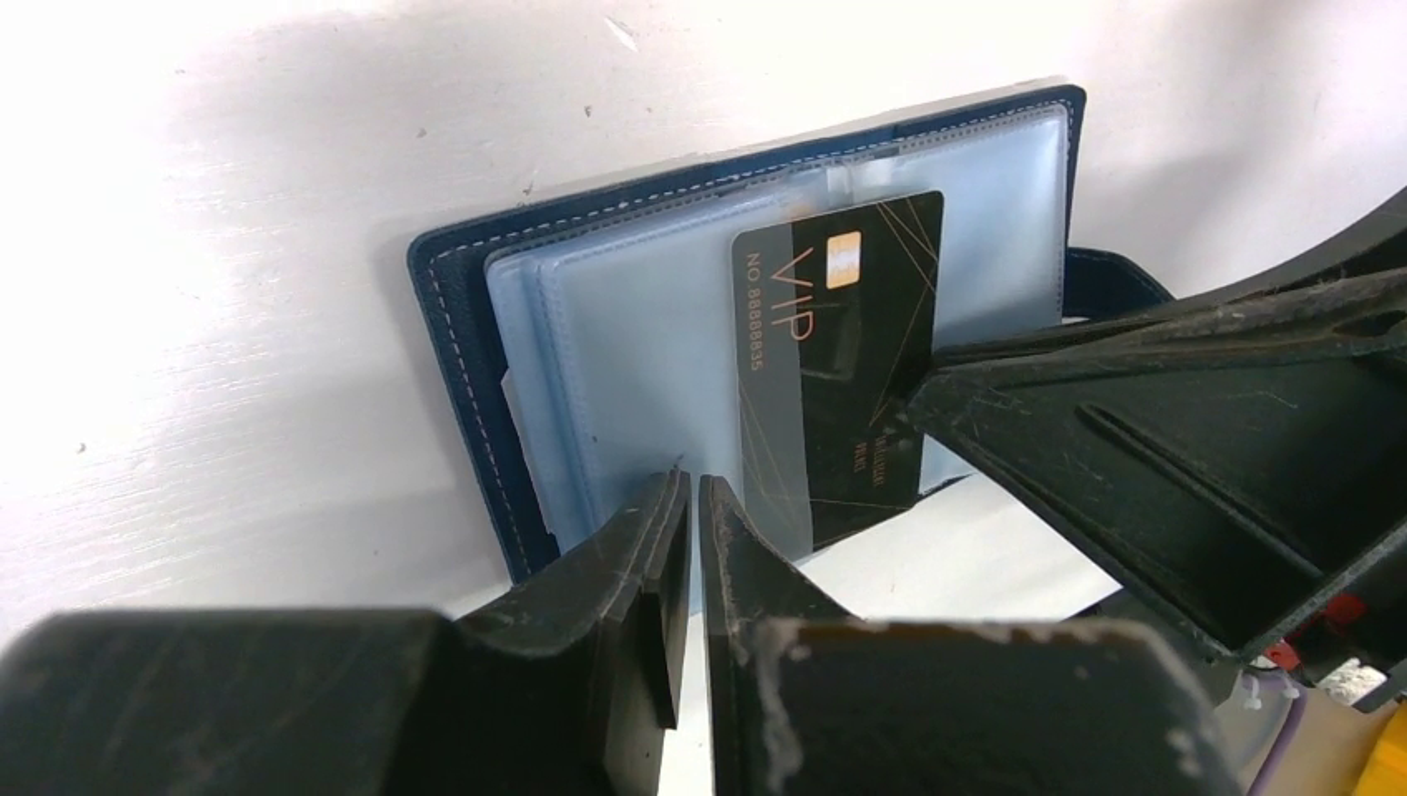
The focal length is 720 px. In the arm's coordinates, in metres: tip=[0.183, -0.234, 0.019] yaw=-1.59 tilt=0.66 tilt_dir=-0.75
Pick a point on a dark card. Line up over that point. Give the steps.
Dark card: at (837, 269)
Spot straight below the gripper: (664, 458)
Offset right in the picture ≈ 0.034 m
Offset up in the picture ≈ 0.042 m
Picture right, in the arm's axes = (cos(yaw), sin(yaw)) = (cos(-1.59), sin(-1.59)) = (-0.019, -1.000)
Picture up, in the arm's axes = (-sin(yaw), cos(yaw)) = (1.000, -0.019)
Move = offset right * picture right + offset up * picture up = 0.034 * (-0.019, -1.000) + 0.042 * (1.000, -0.019) = (0.041, -0.035) m
New position = tip + move = (0.183, -0.234) + (0.041, -0.035) = (0.224, -0.269) m
Length of the move = sqrt(0.041^2 + (-0.035)^2) = 0.054 m
Lined up already (within 0.02 m)? 0.054 >= 0.02, so no
